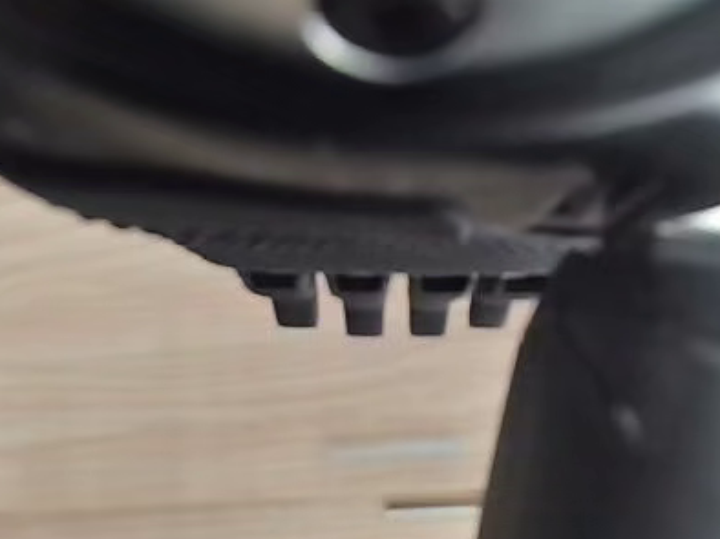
camera range to pixel column 609, row 238:
5.0 cm
range pixel column 357, row 534 to pixel column 94, row 377:
33.9 cm
measured depth of pixel column 163, row 225:
7.2 cm
pixel column 148, row 395 camera distance:
59.4 cm
farther target (pixel column 249, row 72, pixel column 357, row 534):
pixel column 357, row 534
pixel column 477, row 247 range from camera:
6.1 cm
camera depth of pixel column 94, row 377:
61.6 cm
